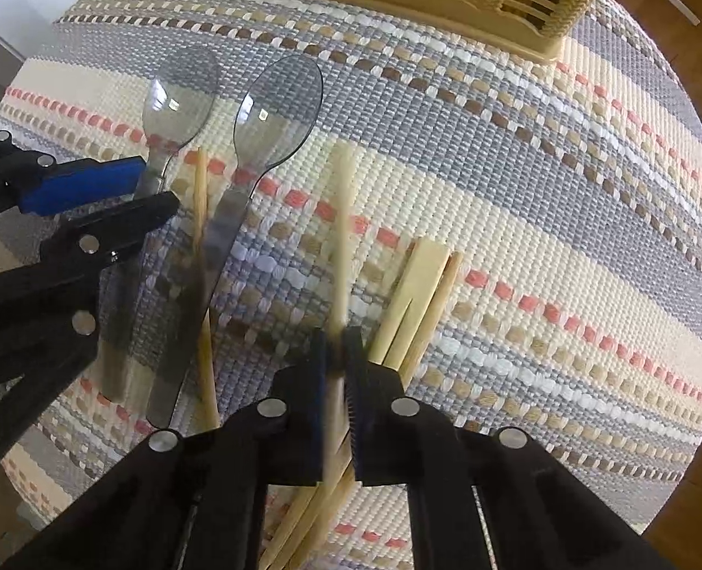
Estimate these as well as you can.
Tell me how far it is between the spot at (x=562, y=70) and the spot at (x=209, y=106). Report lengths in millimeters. 179 millimeters
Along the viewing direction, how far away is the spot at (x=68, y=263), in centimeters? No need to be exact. Looks like 8 centimeters.
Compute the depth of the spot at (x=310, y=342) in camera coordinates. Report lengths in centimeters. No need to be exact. It's roughly 12 centimeters from the lens.
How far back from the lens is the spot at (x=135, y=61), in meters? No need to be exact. Close to 0.13 meters.
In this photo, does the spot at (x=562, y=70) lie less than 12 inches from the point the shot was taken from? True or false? true
